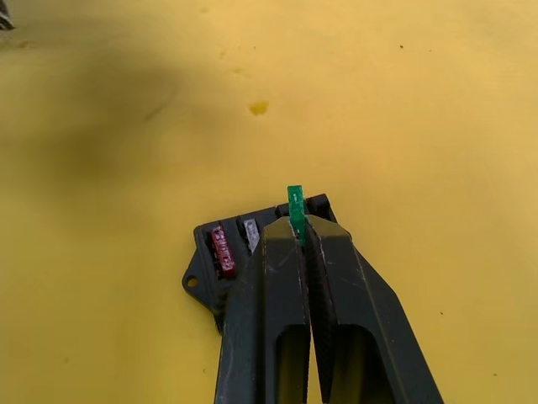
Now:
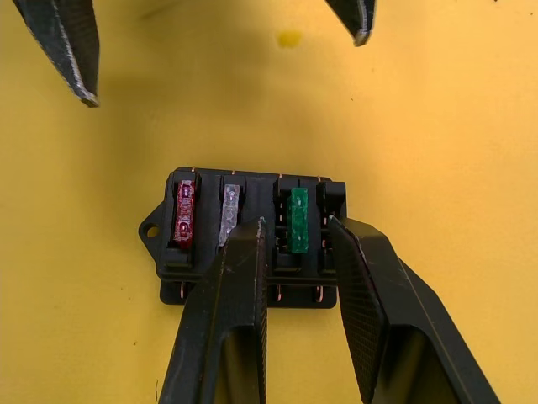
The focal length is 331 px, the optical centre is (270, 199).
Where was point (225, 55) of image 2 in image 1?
[215, 131]
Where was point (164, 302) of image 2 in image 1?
[219, 330]
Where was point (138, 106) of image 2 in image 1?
[159, 185]
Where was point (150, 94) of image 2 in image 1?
[166, 173]
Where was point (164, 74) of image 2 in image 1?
[172, 156]
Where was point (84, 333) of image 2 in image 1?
[161, 373]
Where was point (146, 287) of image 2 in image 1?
[201, 323]
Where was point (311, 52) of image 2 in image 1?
[279, 113]
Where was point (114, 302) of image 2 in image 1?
[179, 342]
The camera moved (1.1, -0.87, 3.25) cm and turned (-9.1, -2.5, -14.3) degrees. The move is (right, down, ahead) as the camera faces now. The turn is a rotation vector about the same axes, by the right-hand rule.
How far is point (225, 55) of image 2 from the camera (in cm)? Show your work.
Same point in image 1: (215, 131)
Lens distortion: small
With the camera's turn undone = (215, 131) rotated by (9.1, 2.5, 14.3) degrees = (253, 64)
Disparity in x = 253 - 225 = 28 px
Pixels from centre = 253 - 270 = -17 px
Depth = (focal length × move right - pixels from centre × move ahead) / disparity = (331 × 1.1 - (-17) × 3.25) / 28 = (364.1 - (-55.25)) / 28 = 419.35 / 28 = 15.0 cm
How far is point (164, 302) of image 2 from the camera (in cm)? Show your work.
Same point in image 1: (219, 330)
Lens distortion: small
With the camera's turn undone = (219, 330) rotated by (9.1, 2.5, 14.3) degrees = (213, 258)
Disparity in x = 213 - 164 = 49 px
Pixels from centre = 213 - 270 = -57 px
Depth = (focal length × move right - pixels from centre × move ahead) / disparity = (331 × 1.1 - (-57) × 3.25) / 49 = (364.1 - (-185.25)) / 49 = 549.35 / 49 = 11.2 cm
